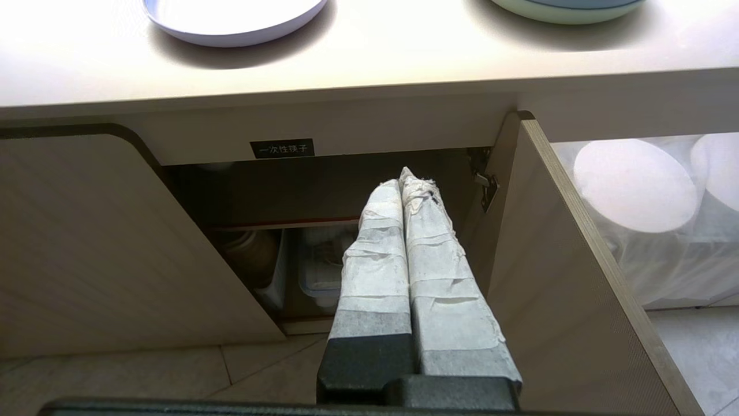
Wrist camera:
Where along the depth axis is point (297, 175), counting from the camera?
About 32.5 inches.
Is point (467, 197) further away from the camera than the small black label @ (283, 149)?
Yes.
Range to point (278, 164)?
33.0 inches, roughly.
